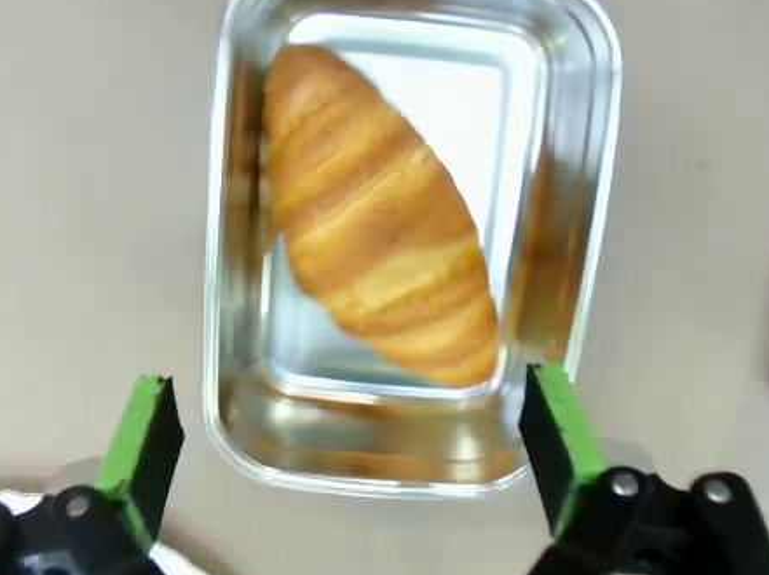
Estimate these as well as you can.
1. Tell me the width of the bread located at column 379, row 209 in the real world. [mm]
63mm, roughly.
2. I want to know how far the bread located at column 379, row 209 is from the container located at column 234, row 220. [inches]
approx 2.0in
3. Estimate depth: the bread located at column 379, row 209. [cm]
The bread located at column 379, row 209 sits about 20.5cm away.
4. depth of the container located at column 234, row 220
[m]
That's 0.216m.
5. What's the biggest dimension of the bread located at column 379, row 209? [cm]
I'd guess 14.3cm.
